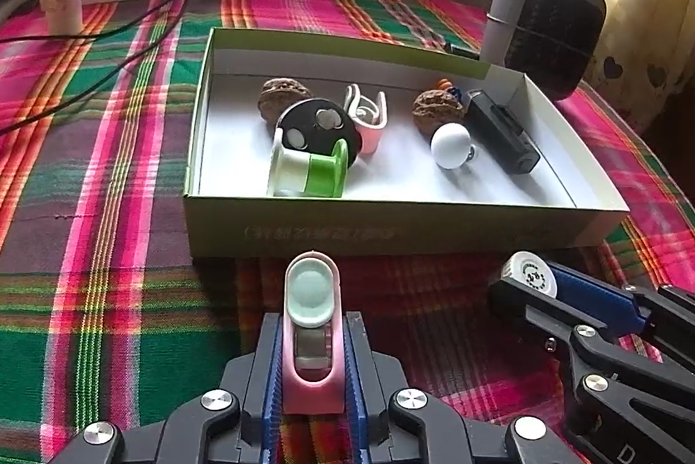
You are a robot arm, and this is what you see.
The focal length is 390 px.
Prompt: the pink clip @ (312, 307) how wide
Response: about 1.7 cm

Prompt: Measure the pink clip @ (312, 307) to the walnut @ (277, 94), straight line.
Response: about 12.5 cm

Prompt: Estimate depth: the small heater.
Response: about 25.5 cm

